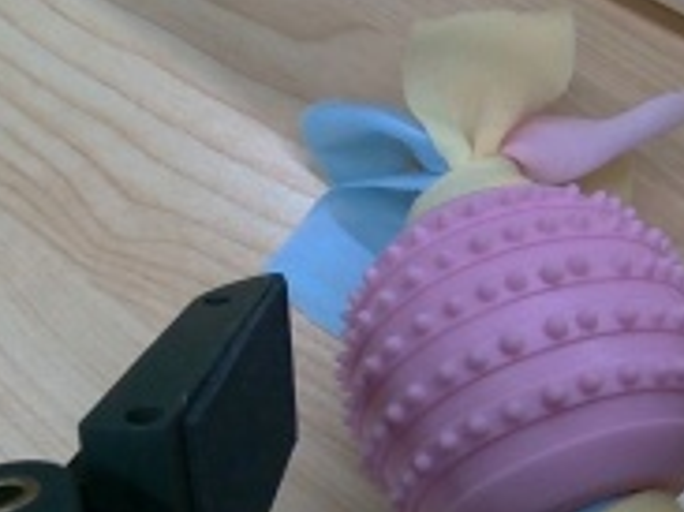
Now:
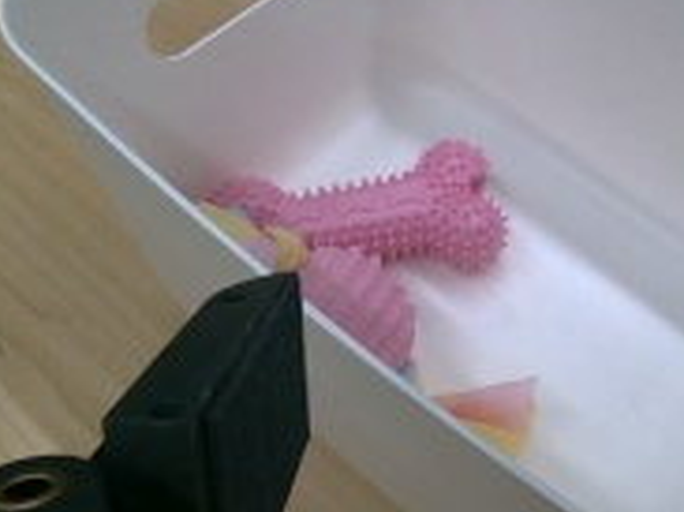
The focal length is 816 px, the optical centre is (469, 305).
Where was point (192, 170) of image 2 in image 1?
out of view
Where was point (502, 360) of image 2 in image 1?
out of view
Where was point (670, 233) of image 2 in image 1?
out of view
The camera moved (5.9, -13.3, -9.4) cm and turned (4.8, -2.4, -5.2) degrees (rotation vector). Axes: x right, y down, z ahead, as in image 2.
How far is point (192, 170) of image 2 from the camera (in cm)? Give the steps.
Same point in image 1: out of view, so can't triangulate
Estimated depth: about 31.8 cm
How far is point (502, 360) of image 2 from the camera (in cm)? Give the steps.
Same point in image 1: out of view, so can't triangulate
Estimated depth: about 31.9 cm
